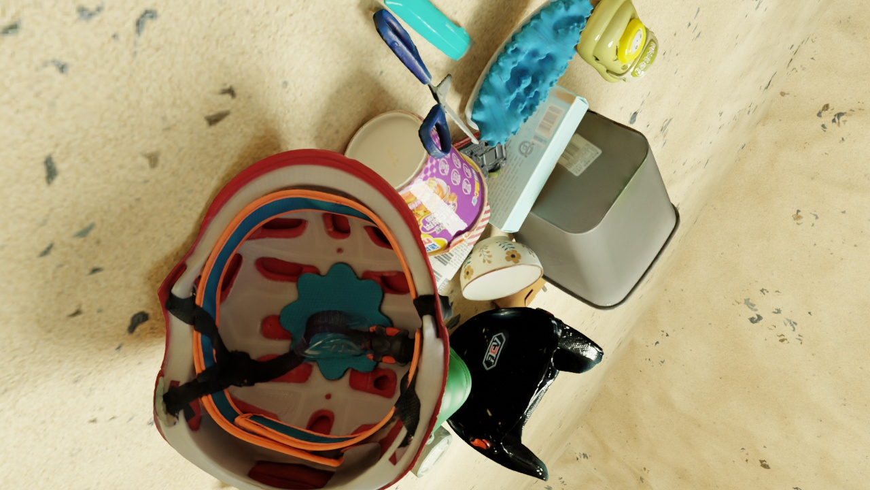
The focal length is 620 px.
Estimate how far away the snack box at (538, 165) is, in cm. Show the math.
Edges: (568, 90), (491, 225)
Real size ≈ 17.9 cm
Size in the image = √((568 - 491)² + (225 - 90)²) = 155 px
Distance from the camera = focal length · real size / size in the image = 620 · 17.9 / 155 = 71.6 cm
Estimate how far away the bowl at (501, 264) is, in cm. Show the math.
Edges: (460, 270), (543, 270)
Real size ≈ 11.3 cm
Size in the image = 543 - 460 = 83 px
Distance from the camera = focal length · real size / size in the image = 620 · 11.3 / 83 = 84.4 cm
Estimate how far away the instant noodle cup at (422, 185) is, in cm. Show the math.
Edges: (371, 118), (475, 243)
Real size ≈ 14.2 cm
Size in the image = √((475 - 371)² + (243 - 118)²) = 163 px
Distance from the camera = focal length · real size / size in the image = 620 · 14.2 / 163 = 54.0 cm
